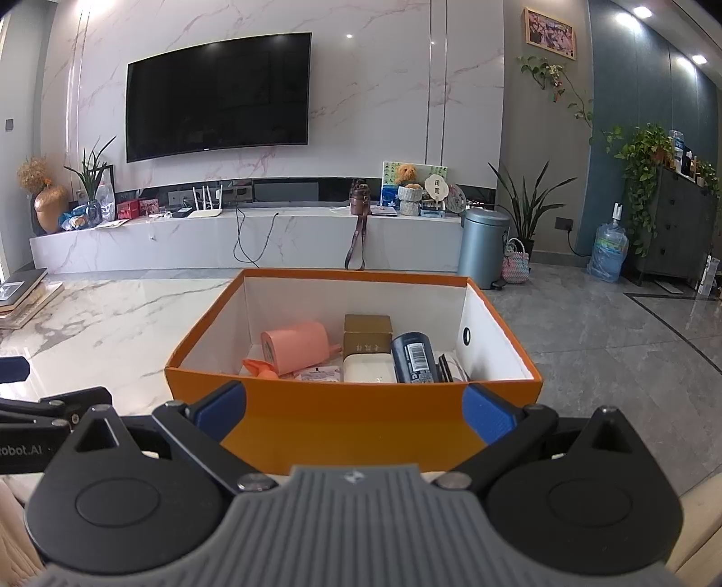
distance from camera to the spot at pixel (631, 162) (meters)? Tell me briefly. Estimated at 1.67 m.
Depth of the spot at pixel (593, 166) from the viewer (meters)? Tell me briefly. Maybe 1.82 m.
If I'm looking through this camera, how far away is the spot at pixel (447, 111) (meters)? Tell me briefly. I'd say 1.73 m.
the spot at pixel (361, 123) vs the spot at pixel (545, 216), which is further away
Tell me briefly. My answer is the spot at pixel (545, 216).
